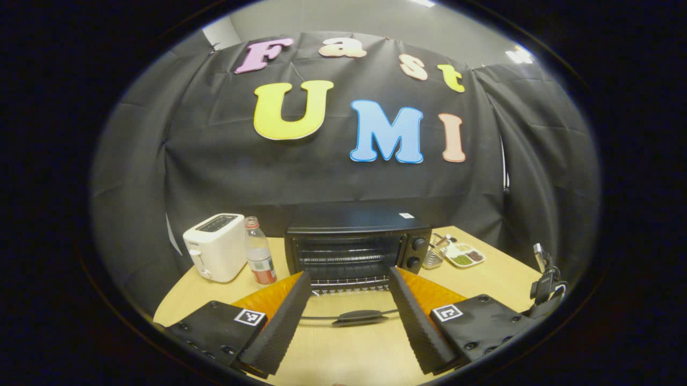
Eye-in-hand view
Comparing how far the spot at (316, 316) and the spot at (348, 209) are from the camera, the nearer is the spot at (316, 316).
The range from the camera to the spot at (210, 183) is 58.4 centimetres.
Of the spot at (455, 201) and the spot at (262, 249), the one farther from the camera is the spot at (455, 201).
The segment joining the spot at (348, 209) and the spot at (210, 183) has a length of 61.6 centimetres.
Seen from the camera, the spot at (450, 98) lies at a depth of 73.5 centimetres.
